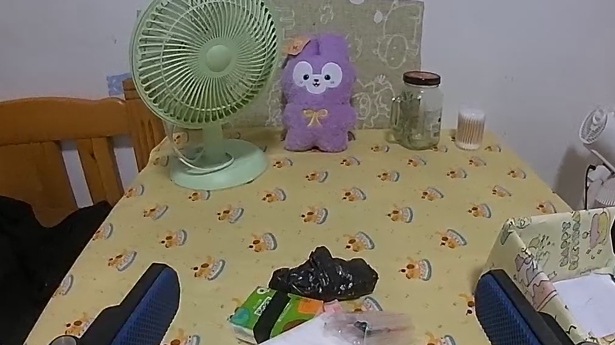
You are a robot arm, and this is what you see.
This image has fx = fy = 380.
choose one, left or right: which side of the purple plush toy is the green desk fan on in the picture?
[a] left
[b] right
Answer:
[a]
The crumpled black plastic bag seen at (324, 273) stays put while the purple plush toy is moved to it. Is that move closer to the camera or farther from the camera?
[a] closer
[b] farther
Answer:
[a]
right or left: where does the wooden headboard seen at (28, 151) have to go to get to the purple plush toy?
[a] right
[b] left
Answer:
[a]
in this photo, which way does the green tissue pack have to slide to end up at the cotton-swab tub seen at (470, 129): right or left?
[a] left
[b] right
Answer:
[b]
Relative to where the cotton-swab tub seen at (470, 129) is, is the green desk fan closer to the lens or farther from it?
[a] closer
[b] farther
Answer:
[a]
Okay, so there's the green tissue pack. Is the purple plush toy closer to the camera than that, or farther?
[a] closer
[b] farther
Answer:
[b]
